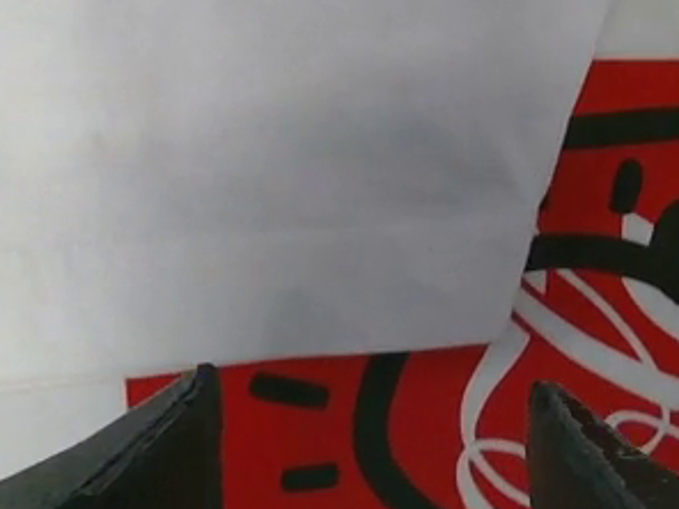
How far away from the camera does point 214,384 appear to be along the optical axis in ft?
0.492

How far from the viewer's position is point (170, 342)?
0.581ft

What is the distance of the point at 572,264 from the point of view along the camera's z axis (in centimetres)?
18.7

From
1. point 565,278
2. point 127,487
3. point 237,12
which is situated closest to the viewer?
point 127,487

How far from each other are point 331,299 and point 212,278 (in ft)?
0.077

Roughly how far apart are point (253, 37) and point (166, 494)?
86 millimetres

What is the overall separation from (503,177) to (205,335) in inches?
2.61

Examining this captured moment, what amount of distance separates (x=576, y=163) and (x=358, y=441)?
0.074m

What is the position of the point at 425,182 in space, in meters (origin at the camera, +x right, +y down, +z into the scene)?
(0.017, -0.014, 0.176)

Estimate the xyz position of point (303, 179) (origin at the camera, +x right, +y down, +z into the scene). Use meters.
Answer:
(-0.007, -0.014, 0.173)

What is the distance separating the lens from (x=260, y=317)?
6.99 inches

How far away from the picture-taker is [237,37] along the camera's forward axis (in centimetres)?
16.7

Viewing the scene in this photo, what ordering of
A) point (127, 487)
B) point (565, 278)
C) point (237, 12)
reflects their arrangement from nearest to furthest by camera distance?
1. point (127, 487)
2. point (237, 12)
3. point (565, 278)

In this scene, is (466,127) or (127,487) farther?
(466,127)

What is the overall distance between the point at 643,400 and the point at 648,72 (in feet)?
0.238

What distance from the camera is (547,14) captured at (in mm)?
174

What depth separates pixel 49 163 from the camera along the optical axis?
0.550ft

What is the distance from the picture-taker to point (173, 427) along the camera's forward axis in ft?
0.396

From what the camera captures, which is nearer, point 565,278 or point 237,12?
point 237,12

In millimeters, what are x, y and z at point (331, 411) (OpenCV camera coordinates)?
(-1, 33, 187)

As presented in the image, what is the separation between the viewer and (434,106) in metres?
0.174

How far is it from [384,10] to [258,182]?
40 millimetres
